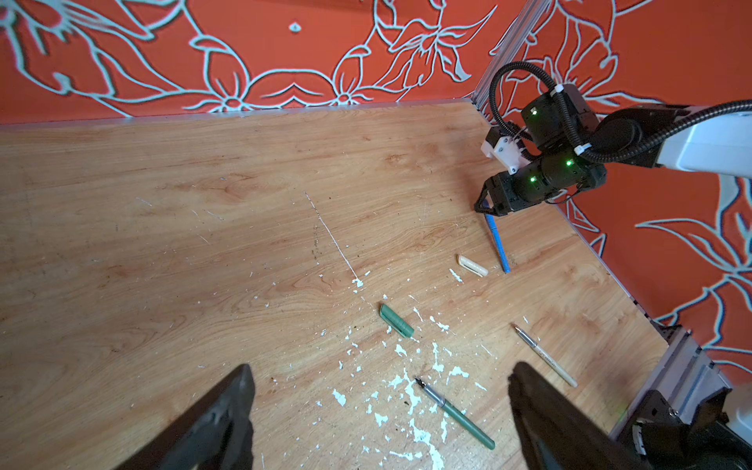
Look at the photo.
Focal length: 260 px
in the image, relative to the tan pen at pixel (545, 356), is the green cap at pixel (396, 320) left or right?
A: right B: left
B
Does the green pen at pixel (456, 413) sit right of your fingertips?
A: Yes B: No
A
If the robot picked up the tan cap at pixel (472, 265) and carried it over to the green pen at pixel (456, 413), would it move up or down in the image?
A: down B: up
A
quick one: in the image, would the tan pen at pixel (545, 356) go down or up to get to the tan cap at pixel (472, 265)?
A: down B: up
B
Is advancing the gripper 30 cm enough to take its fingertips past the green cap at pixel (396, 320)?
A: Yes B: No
A
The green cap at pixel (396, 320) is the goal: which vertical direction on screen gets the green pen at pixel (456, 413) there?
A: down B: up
B
